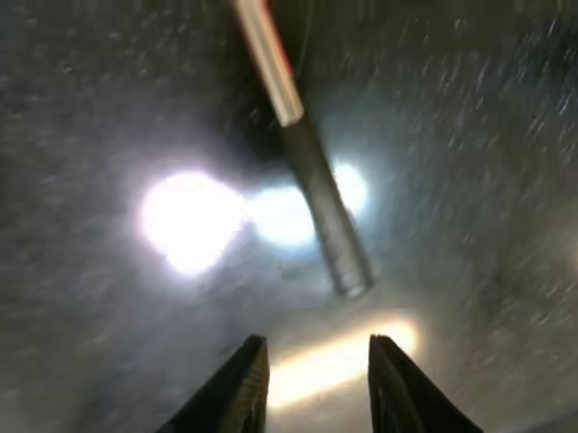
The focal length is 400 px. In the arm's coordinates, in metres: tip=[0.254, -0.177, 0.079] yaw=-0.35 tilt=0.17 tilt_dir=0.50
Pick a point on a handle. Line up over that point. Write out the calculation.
Handle: at (319, 197)
Spot straight below the gripper: (301, 227)
Error right in the image ≈ 0.008 m
Error up in the image ≈ 0.014 m
Image right, in the arm's axes = (cos(yaw), sin(yaw)) = (cos(-0.35), sin(-0.35)) = (0.939, -0.343)
Image up, in the arm's axes = (-sin(yaw), cos(yaw)) = (0.343, 0.939)
Move = error right * image right + error up * image up = 0.008 * (0.939, -0.343) + 0.014 * (0.343, 0.939) = (0.012, 0.010) m
Target = tip + move = (0.254, -0.177) + (0.012, 0.010) = (0.266, -0.167) m
Length of the move = sqrt(0.012^2 + 0.010^2) = 0.016 m
Already lined up (within 0.02 m)? 0.016 < 0.02, so yes
